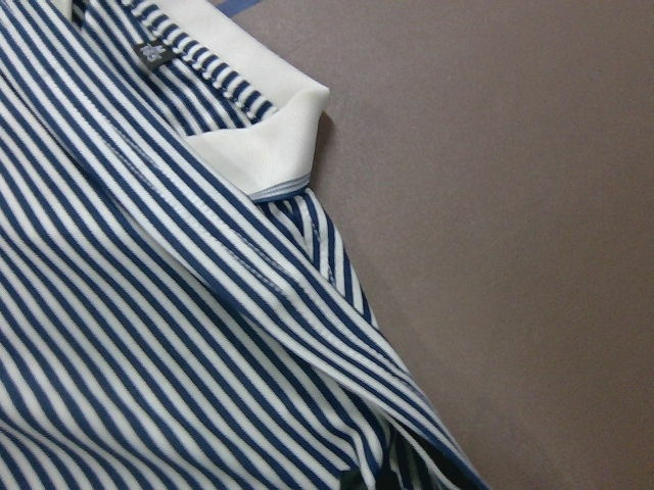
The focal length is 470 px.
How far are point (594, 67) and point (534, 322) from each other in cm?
11.5

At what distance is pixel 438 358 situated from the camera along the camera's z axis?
0.17 meters

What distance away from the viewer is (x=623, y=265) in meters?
0.17

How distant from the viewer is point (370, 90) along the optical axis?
0.676 ft

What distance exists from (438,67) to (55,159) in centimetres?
16.5

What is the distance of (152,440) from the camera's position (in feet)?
0.51

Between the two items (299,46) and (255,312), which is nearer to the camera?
(255,312)

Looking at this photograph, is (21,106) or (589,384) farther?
(21,106)

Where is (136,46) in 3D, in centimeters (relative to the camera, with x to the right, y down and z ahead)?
(-8.4, -8.7, 20.8)

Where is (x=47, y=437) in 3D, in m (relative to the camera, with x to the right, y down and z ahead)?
(-0.096, 0.066, 0.160)

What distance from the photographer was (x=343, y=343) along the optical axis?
0.525ft

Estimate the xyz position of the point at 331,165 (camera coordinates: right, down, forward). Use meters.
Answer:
(0.001, -0.032, 0.197)

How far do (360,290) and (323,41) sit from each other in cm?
11.7

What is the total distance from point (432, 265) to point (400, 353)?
0.116ft

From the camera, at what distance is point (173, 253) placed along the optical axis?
170 mm

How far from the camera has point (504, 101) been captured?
0.20m

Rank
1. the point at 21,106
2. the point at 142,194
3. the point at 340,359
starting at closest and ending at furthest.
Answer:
the point at 340,359 → the point at 142,194 → the point at 21,106

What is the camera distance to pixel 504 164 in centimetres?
19.1

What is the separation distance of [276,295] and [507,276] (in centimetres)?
8.6

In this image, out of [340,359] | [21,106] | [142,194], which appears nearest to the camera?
[340,359]

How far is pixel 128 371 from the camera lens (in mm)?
164

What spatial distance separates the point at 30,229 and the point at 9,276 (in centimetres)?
1.9

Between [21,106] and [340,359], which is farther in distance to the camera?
[21,106]
